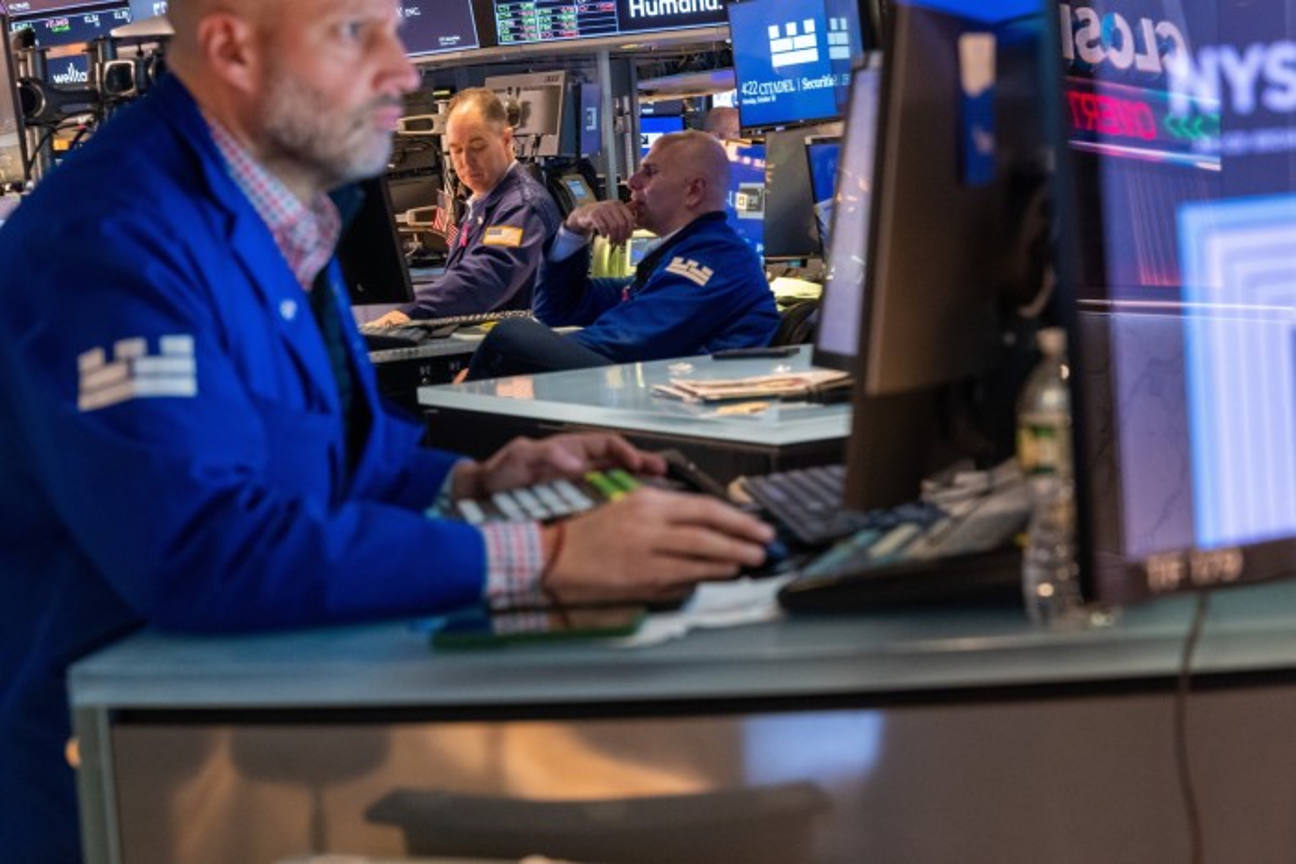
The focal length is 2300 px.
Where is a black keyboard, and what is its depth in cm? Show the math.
Position in the image: (428, 330)
Endpoints: (365, 341), (528, 311)
Size in the image = √((528 − 365)² + (341 − 311)²) = 166 px
True size ≈ 32.5 cm
Depth = focal length × true size / size in the image = 2300 × 32.5 / 166 = 450.3 cm
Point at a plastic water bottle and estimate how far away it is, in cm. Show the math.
Position in the image: (1050, 487)
Endpoints: (1043, 332), (1054, 624)
Size in the image = √((1054 − 1043)² + (624 − 332)²) = 292 px
True size ≈ 22.9 cm
Depth = focal length × true size / size in the image = 2300 × 22.9 / 292 = 180.4 cm
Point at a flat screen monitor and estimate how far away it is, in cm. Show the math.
Position in the image: (848, 234)
Endpoints: (834, 367), (867, 71)
Size in the image = √((867 − 834)² + (367 − 71)²) = 298 px
True size ≈ 32.4 cm
Depth = focal length × true size / size in the image = 2300 × 32.4 / 298 = 250.1 cm
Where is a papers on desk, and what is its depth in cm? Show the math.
Position in the image: (750, 385)
Endpoints: (652, 391), (848, 376)
Size in the image = √((848 − 652)² + (391 − 376)²) = 197 px
True size ≈ 25.7 cm
Depth = focal length × true size / size in the image = 2300 × 25.7 / 197 = 300.1 cm
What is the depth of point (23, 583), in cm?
204.2
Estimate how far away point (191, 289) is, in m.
1.995
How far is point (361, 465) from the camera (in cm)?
225.8
